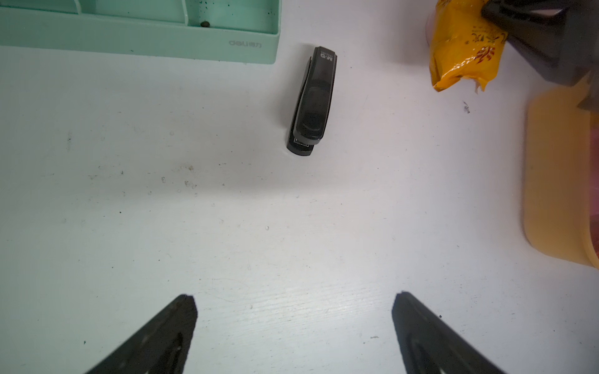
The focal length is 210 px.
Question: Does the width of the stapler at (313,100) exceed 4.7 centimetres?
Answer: no

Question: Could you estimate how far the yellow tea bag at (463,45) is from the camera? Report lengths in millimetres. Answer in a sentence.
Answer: From the viewpoint of this photo, the yellow tea bag at (463,45) is 175 millimetres away.

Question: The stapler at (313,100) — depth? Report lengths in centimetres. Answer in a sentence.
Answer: Seen from the camera, the stapler at (313,100) lies at a depth of 20.3 centimetres.

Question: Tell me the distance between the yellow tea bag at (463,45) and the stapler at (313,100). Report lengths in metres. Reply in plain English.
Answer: Straight-line distance, the yellow tea bag at (463,45) to the stapler at (313,100): 0.131 metres.

